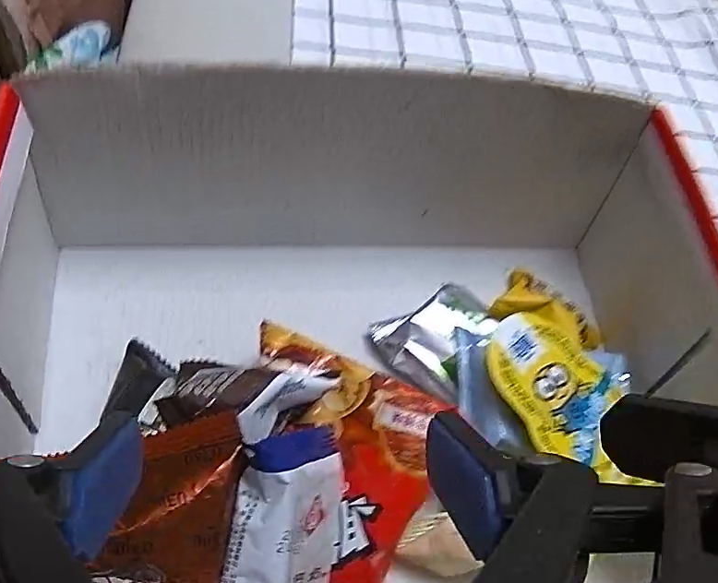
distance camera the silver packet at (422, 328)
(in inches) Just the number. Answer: 11.7
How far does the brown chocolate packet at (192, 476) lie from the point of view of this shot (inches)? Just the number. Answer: 7.4
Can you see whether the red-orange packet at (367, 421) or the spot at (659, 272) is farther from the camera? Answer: spot at (659, 272)
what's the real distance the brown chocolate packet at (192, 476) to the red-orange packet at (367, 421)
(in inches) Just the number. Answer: 2.9
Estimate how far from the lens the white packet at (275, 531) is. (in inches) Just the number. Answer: 7.3
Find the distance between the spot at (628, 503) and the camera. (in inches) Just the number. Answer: 3.7
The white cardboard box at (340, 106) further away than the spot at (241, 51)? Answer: No.
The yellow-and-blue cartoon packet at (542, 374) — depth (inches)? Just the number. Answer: 10.2
